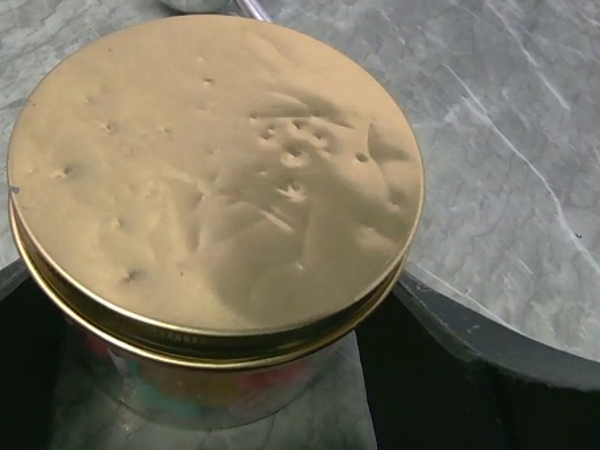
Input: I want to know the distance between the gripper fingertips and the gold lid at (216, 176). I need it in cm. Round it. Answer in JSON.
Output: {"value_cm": 6}
